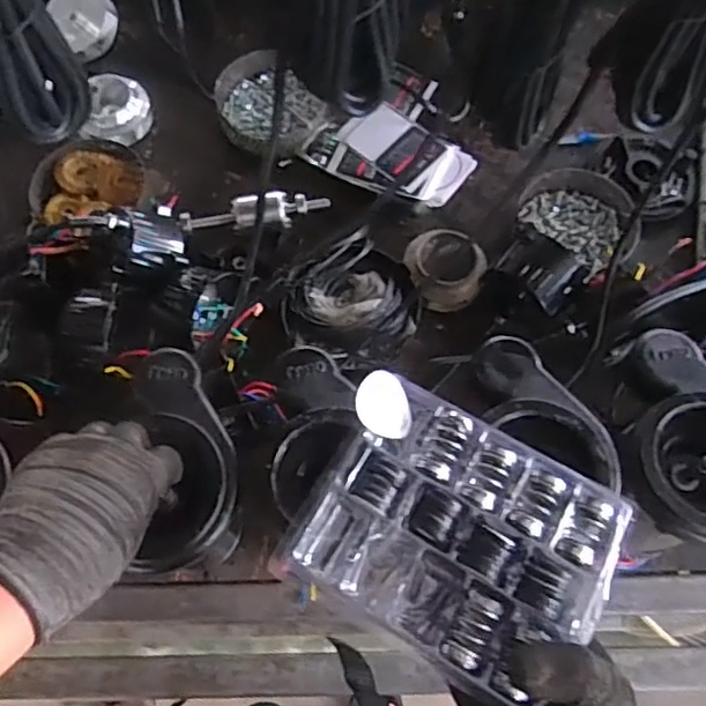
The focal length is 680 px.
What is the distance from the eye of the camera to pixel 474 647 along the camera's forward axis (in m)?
0.372

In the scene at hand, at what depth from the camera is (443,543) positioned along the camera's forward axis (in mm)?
388

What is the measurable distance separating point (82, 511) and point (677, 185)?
29.61 inches

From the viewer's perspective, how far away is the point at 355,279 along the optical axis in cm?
73.1

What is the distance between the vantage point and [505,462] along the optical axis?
1.328ft

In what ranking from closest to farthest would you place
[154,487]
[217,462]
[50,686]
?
[154,487] < [217,462] < [50,686]

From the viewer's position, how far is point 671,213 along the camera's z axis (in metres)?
0.818

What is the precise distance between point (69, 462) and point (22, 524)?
4.4 cm

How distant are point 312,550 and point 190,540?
0.146m

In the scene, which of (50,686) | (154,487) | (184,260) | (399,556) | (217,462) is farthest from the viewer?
(184,260)

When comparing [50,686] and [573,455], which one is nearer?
[573,455]

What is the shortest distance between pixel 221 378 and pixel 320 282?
0.522 feet

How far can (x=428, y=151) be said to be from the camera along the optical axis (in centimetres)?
78.9

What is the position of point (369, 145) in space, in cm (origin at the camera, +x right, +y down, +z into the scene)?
(1.9, -24.8, 81.1)

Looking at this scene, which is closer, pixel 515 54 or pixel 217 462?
pixel 515 54

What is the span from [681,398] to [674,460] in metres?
0.054

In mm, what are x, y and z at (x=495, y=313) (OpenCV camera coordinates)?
(153, -42, 739)

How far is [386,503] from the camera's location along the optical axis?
396mm

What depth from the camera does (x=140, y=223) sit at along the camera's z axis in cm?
71.4

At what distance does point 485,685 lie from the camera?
1.191ft

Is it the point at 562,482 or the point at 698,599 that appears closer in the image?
the point at 562,482

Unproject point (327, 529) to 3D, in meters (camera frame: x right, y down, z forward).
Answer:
(-0.015, 0.103, 0.398)

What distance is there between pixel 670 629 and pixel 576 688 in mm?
1126
